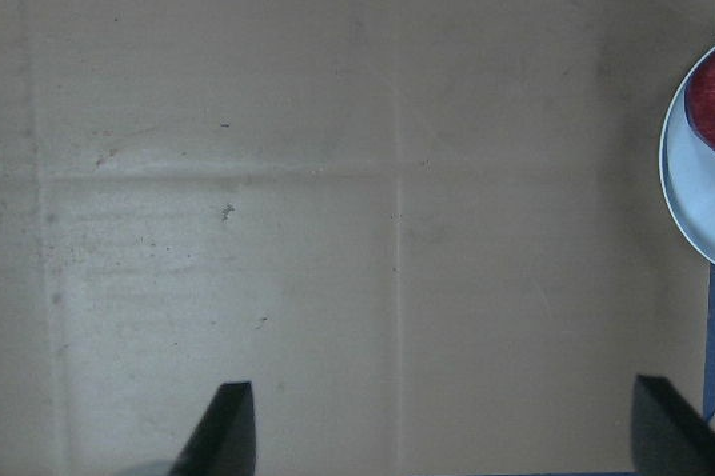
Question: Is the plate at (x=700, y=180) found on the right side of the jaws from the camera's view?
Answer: yes

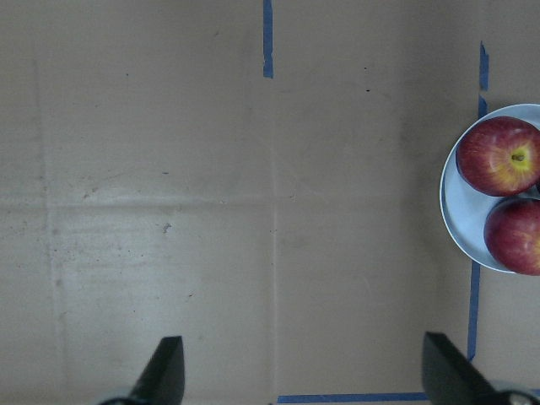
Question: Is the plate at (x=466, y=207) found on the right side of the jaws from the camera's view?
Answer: yes

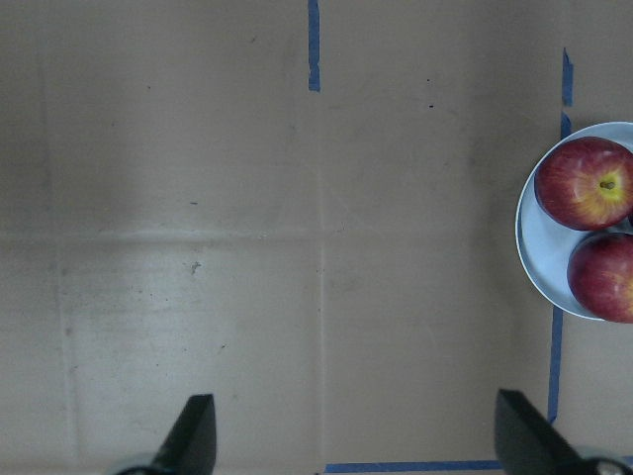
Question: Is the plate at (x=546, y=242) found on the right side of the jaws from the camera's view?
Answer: yes

